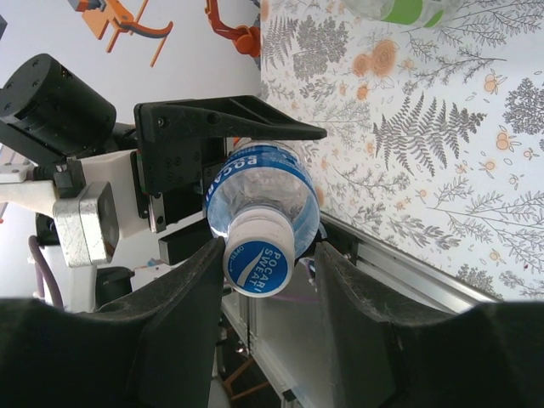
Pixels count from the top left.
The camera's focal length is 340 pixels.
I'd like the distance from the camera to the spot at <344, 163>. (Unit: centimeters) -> 54.8 cm
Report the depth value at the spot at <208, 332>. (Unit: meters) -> 0.107 m
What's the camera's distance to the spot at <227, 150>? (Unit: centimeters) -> 28.8 cm
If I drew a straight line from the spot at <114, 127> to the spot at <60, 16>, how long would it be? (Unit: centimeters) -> 49.2 cm
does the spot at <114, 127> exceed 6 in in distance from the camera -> yes
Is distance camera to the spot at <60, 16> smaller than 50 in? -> yes
